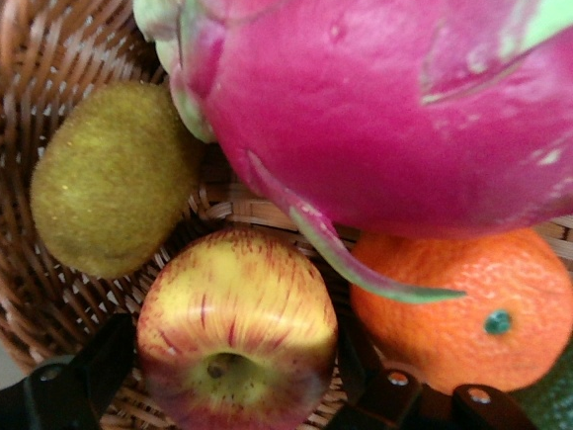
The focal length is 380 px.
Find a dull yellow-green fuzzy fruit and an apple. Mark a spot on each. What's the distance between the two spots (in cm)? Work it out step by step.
Dull yellow-green fuzzy fruit: pixel (114, 178), depth ≈ 10.7 cm
Apple: pixel (237, 329), depth ≈ 11.5 cm
Difference across the image ≈ 5.6 cm
Depth difference = 11.5 - 10.7 = 0.8 cm
Total distance = sqrt(difference across the image^2 + depth difference^2) = sqrt(5.6^2 + 0.8^2) = 5.7 cm
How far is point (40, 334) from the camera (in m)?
0.131
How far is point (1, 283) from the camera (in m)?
0.124
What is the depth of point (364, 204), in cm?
8.7
